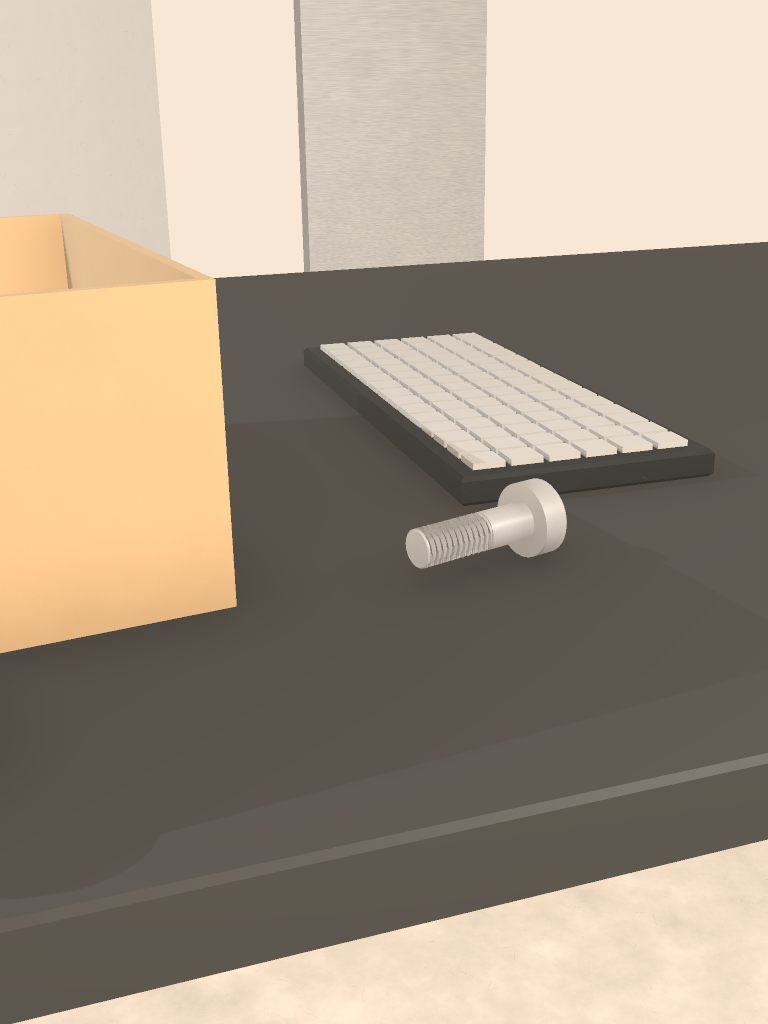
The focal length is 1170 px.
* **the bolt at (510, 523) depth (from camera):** 46 cm
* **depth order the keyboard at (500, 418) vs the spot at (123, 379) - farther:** The keyboard at (500, 418)
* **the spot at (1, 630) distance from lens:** 40 cm
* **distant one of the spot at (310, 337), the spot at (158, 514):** The spot at (310, 337)
